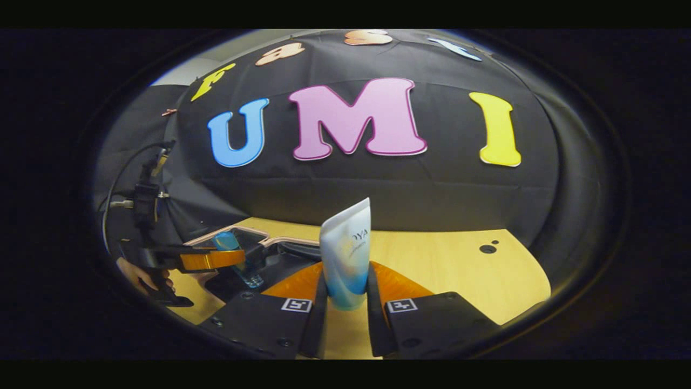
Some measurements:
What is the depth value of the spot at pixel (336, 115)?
I'd estimate 16.5 inches.

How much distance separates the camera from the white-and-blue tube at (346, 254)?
3.9 inches from the camera.

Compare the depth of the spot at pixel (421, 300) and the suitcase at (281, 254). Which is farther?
I'd go with the suitcase at (281, 254).

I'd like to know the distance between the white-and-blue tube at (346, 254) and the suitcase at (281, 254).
15.4 inches or so.

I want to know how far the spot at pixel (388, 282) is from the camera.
Depth: 4.0 inches.

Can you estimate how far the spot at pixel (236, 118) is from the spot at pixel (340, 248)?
It's about 26.1 inches.

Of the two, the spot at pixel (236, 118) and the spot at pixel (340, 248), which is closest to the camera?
Looks like the spot at pixel (340, 248).

